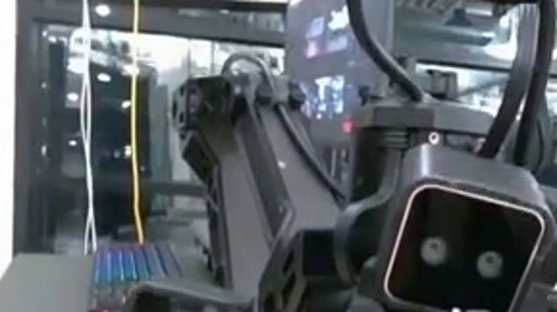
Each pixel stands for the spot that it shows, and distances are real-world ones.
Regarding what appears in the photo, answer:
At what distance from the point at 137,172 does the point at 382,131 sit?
325.2 centimetres

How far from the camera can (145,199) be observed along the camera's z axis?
3.454 m

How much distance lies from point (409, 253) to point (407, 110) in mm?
81

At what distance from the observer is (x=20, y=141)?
3.358 metres

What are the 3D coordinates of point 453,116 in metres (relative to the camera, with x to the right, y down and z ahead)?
(0.071, -0.016, 0.246)

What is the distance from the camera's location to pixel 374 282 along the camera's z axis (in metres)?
0.194

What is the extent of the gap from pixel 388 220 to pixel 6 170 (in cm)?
348.6

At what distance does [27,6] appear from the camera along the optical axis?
11.097 ft

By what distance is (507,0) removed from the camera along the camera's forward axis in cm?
337.2

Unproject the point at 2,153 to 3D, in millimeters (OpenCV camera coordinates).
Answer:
(-1318, 3, 3397)

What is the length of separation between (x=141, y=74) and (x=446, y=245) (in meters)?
3.336

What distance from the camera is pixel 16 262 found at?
1.314 m

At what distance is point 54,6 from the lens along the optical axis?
339.7 cm

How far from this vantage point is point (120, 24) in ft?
11.152

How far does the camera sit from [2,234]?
11.196ft

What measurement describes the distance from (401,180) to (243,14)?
10.691 ft

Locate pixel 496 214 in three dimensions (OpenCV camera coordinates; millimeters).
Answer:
(66, 17, 181)

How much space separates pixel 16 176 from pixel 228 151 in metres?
3.128
